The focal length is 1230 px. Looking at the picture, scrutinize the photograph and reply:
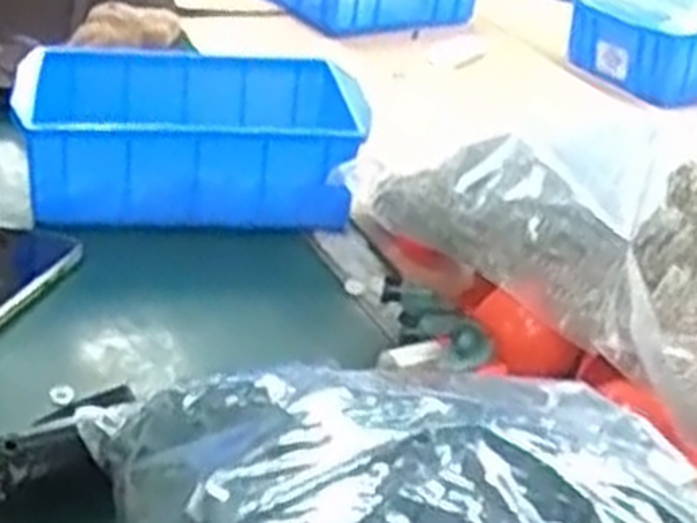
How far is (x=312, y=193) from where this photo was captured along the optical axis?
873 mm

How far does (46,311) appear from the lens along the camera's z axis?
757 millimetres

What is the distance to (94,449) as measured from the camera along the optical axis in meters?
0.575

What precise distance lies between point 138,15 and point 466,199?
1.487 feet

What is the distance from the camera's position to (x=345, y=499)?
1.449ft

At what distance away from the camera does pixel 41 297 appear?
0.764 m

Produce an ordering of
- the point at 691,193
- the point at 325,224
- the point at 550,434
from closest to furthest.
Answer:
1. the point at 550,434
2. the point at 691,193
3. the point at 325,224

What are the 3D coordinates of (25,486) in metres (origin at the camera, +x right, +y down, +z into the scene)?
(-0.151, 0.105, 0.563)

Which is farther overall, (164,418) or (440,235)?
(440,235)

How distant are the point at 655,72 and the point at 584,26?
0.101 metres

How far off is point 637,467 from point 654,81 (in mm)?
823

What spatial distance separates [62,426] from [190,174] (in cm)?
30.8

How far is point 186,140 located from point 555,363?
0.968ft

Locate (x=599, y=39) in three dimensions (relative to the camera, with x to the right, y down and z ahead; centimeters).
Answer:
(25.5, -22.7, 129.5)

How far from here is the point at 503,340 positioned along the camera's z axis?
2.342 feet

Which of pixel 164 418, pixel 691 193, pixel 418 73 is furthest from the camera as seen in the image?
pixel 418 73

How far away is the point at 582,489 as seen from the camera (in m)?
0.459

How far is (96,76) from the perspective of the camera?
0.952 metres

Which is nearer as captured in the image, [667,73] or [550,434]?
[550,434]

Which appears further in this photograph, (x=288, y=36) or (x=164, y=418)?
(x=288, y=36)

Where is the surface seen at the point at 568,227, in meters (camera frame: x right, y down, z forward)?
(0.122, -0.019, 0.703)

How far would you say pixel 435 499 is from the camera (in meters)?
0.442

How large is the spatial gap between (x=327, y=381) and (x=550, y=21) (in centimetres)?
126.4
